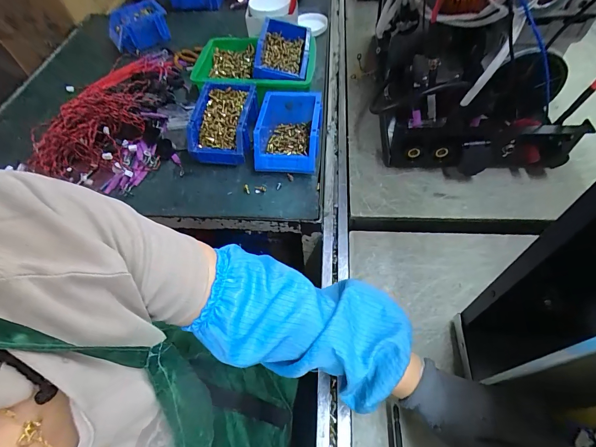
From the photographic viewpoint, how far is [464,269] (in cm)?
47.0

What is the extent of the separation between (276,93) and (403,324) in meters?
0.464

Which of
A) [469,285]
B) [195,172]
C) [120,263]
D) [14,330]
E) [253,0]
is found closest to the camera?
[14,330]

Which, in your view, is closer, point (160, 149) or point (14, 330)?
point (14, 330)

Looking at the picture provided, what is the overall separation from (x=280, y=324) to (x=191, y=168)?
396mm

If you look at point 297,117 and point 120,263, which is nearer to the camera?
point 120,263

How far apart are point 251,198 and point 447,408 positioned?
40.5 centimetres

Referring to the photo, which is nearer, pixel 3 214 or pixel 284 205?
pixel 3 214

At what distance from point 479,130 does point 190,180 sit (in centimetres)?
50.9

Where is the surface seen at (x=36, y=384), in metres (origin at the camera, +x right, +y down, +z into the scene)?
(-0.138, 0.085, 0.167)

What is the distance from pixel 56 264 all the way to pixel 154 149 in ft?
1.559

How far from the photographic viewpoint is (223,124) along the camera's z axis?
58.0 cm

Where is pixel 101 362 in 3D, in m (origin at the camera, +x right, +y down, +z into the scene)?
(-0.128, 0.090, 0.206)

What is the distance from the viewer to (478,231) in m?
0.512

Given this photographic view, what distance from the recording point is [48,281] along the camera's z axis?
0.185m

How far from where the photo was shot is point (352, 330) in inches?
12.83

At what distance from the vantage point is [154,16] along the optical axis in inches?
31.98

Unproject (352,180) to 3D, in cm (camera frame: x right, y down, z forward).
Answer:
(10.1, -8.0, 58.2)

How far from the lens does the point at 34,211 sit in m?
0.191

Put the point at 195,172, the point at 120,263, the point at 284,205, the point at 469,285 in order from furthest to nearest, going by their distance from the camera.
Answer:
1. the point at 195,172
2. the point at 284,205
3. the point at 469,285
4. the point at 120,263

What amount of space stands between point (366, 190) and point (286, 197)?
0.473 ft

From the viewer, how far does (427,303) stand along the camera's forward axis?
0.450 metres

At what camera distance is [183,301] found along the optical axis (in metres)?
0.263
